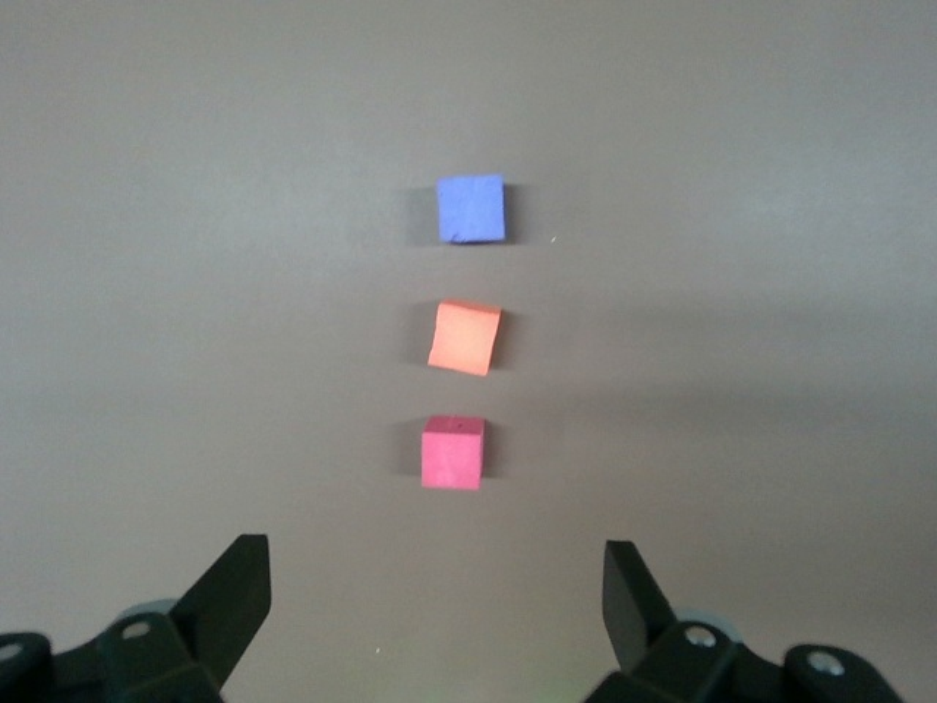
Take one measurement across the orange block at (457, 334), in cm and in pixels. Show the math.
Physical size ≈ 5.9 cm
Edges: (435, 330), (494, 342)
Size in pixels = √((494 − 435)² + (342 − 330)²) = 60 px
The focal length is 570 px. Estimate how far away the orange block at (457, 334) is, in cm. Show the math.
Distance from the camera = focal length × physical size ÷ size in pixels = 570 × 5.9 ÷ 60 = 56.0 cm
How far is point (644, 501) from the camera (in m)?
0.635
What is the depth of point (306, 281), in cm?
61.5
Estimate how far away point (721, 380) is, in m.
0.604
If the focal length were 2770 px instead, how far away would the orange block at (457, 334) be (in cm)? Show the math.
Distance from the camera = focal length × physical size ÷ size in pixels = 2770 × 5.9 ÷ 60 = 272.4 cm
